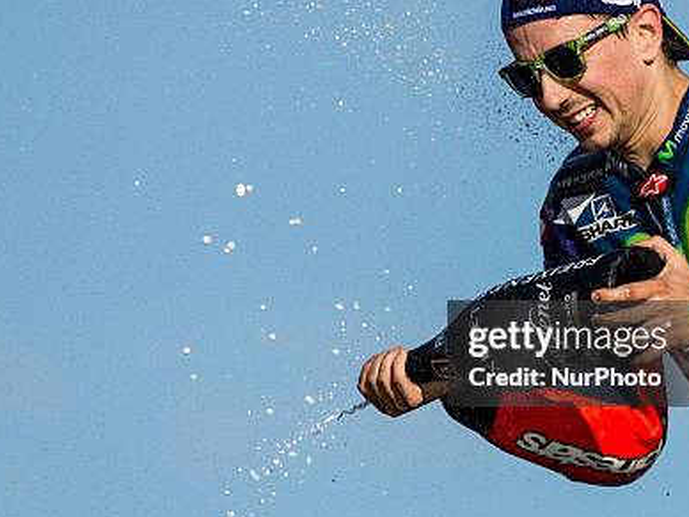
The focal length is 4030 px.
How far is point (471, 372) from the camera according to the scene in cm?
1538

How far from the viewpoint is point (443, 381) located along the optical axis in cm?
1520

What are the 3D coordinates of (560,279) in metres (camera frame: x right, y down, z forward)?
(0.76, 0.07, 14.12)

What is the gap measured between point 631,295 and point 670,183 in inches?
66.6

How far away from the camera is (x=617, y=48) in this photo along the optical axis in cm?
1520

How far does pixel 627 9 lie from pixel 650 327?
2.36 m

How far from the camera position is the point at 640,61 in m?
15.2

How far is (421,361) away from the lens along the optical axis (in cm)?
1506

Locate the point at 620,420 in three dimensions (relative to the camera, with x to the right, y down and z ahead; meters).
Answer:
(1.07, 0.63, 15.61)

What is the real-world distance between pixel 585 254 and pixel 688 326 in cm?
297

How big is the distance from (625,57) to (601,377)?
1.24 m

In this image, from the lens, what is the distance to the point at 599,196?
625 inches

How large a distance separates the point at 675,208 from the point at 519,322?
2.58ft

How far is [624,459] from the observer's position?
15.7 metres

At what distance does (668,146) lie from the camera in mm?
14926

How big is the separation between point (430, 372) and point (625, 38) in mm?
1480

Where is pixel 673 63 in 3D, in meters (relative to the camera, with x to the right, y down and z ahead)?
(1.27, -0.75, 15.53)

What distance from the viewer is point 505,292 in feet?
48.3
